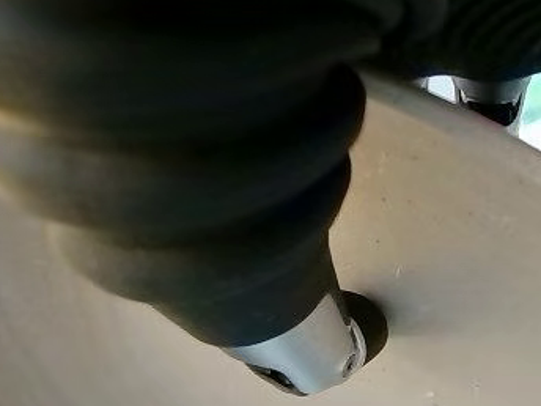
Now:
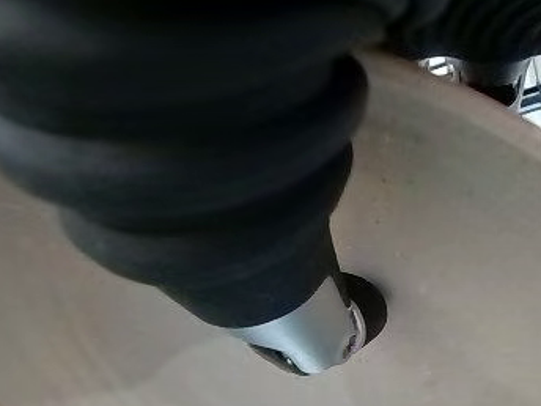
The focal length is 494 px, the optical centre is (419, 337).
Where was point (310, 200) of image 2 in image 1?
on the gripper
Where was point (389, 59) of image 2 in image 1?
on the gripper
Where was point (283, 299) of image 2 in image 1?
on the gripper
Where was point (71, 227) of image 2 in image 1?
on the gripper
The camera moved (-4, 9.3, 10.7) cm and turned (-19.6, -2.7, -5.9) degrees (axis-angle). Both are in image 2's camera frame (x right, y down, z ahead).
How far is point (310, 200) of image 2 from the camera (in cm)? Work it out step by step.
Same point in image 1: it moves with the camera, so can't triangulate
Estimated depth: about 6.7 cm
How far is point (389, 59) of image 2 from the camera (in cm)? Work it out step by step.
Same point in image 1: it moves with the camera, so can't triangulate
Estimated depth: about 7.2 cm
